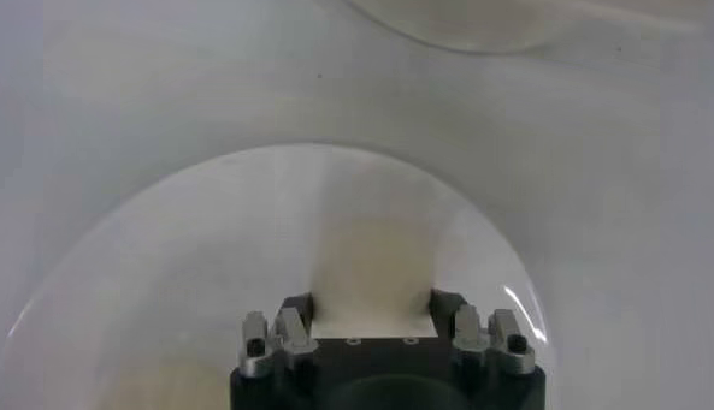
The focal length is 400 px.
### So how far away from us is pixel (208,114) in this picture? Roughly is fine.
23 cm

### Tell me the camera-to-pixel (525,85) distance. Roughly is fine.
28 cm

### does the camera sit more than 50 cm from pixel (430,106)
No

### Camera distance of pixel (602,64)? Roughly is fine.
30 cm

